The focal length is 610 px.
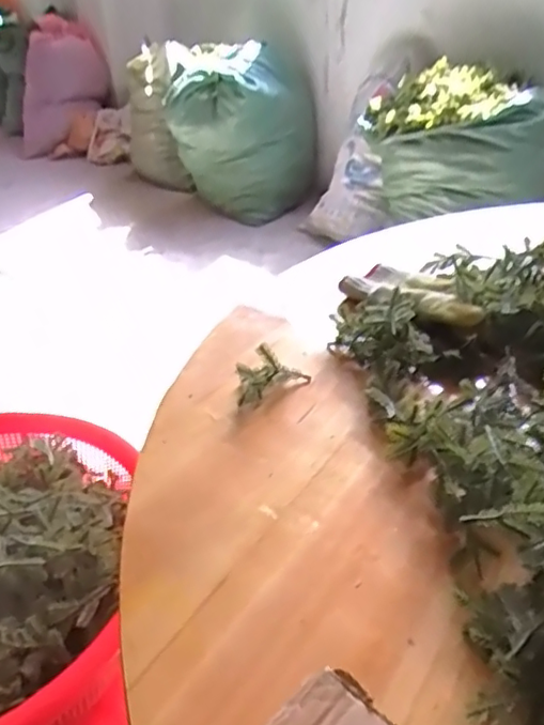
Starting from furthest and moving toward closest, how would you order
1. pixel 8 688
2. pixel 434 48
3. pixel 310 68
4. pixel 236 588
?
pixel 310 68
pixel 434 48
pixel 8 688
pixel 236 588

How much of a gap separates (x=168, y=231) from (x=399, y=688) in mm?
2570

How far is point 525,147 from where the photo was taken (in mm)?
2176

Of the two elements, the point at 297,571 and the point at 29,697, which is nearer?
the point at 297,571

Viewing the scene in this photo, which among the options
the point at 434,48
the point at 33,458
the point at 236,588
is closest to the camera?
the point at 236,588

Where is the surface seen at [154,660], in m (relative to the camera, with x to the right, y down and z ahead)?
(-0.069, 0.176, 0.356)

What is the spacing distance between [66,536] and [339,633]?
311mm

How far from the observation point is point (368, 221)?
2298mm

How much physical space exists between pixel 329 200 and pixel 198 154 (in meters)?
0.603

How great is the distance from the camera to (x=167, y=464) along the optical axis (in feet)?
1.613

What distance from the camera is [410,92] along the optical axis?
2104 mm

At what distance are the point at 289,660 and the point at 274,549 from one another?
0.275 feet

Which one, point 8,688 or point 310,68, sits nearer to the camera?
point 8,688

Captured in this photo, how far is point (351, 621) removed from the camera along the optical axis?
0.373m

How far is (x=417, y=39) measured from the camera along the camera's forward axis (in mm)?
2443

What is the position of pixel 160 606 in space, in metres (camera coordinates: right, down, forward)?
(-0.071, 0.155, 0.384)

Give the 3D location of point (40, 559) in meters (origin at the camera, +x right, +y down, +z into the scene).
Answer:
(-0.208, 0.177, 0.543)

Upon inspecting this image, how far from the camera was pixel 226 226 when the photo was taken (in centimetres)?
277.5

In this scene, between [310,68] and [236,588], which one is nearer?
[236,588]

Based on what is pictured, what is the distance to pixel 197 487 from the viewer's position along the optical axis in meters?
0.466

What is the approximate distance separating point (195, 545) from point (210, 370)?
0.215m

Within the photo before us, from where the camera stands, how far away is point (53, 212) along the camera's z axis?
2.538 metres

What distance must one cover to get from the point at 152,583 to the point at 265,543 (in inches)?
3.20
